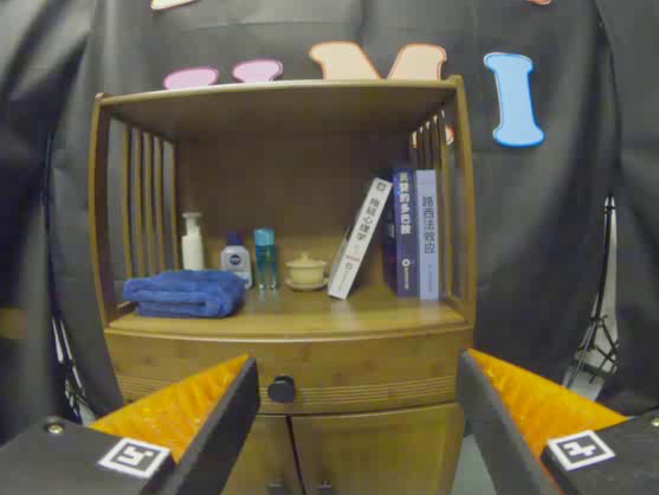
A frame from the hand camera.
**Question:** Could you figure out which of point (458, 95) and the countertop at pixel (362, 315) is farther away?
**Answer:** The countertop at pixel (362, 315)

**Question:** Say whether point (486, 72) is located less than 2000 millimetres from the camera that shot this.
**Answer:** Yes

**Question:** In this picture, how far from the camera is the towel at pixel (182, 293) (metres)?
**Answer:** 0.575 metres

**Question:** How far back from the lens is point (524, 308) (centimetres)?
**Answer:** 99.9 centimetres

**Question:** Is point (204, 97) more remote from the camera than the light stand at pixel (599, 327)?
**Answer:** No

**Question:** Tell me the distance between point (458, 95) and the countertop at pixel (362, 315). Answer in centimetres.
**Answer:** 41.0 centimetres

